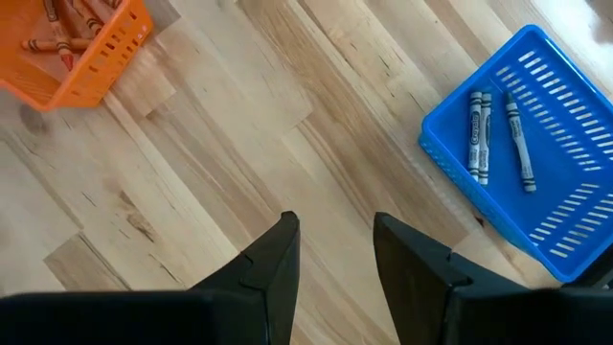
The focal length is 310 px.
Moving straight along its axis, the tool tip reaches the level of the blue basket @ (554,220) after 13 centimetres.
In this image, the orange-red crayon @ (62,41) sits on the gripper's left.
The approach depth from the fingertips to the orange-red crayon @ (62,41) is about 18 centimetres.
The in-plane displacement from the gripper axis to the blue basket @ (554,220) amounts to 19 centimetres right and 7 centimetres down.
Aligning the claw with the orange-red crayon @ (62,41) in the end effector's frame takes 21 centimetres left and 7 centimetres up.
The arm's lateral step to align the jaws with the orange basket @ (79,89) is 18 centimetres left.
